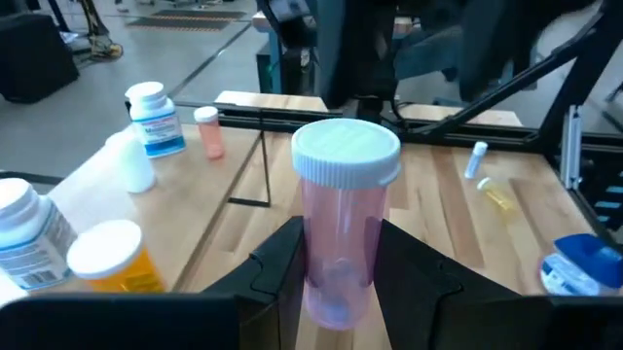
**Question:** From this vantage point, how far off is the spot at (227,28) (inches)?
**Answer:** 167.4

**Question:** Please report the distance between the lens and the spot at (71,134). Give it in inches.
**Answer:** 90.7

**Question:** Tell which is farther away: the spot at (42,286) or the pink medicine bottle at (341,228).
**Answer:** spot at (42,286)

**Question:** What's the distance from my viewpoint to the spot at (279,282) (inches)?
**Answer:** 2.5

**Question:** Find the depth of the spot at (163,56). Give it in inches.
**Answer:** 136.8

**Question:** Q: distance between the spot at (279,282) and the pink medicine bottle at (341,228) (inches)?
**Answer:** 1.1

